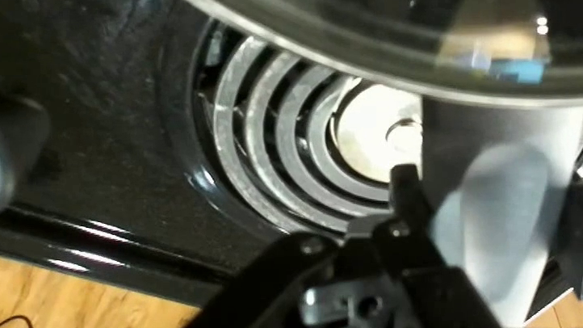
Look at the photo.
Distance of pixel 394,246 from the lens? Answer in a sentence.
The picture puts pixel 394,246 at a depth of 12.1 cm.
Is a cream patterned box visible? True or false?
false
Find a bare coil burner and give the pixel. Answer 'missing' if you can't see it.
295,131
